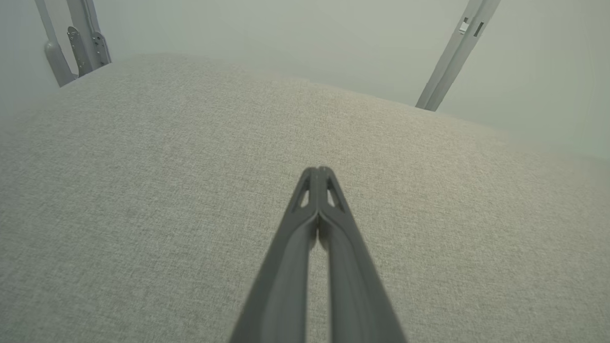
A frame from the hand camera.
Could you tell me how far apart point 489,45 and point 265,150 really are?

70.7 cm.

Point 434,90 nearer to the lens than point 476,215? Answer yes or no.

No.

Which is more close to camera, point 265,150 or point 486,320?

Point 486,320.

how far away is point 73,124 from point 476,215

41.7 cm.

Tell me how far into the scene point 421,199 sits, measured from the camera.

25.1 cm.

So is point 73,124 further from the camera than 10 cm, would you say? Answer yes or no.

Yes.

Quick one: depth of point 489,45?

62.1 cm.

